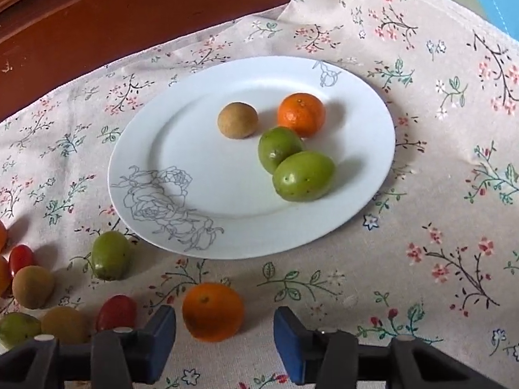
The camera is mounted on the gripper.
### If this picture were rotated 180 degrees, would the brown fruit at pixel (32, 283) end up to the right or left of the green fruit at pixel (303, 176)?
A: left B: right
B

### After turning the image a quarter turn clockwise, would the brown fruit at pixel (32, 283) sit above or below the green fruit at pixel (303, 176)?
A: below B: above
B

### Treating the picture as a map oriented with north at the top, which is further south: the brown fruit at pixel (32, 283) or the green fruit at pixel (303, 176)?
A: the brown fruit B: the green fruit
A

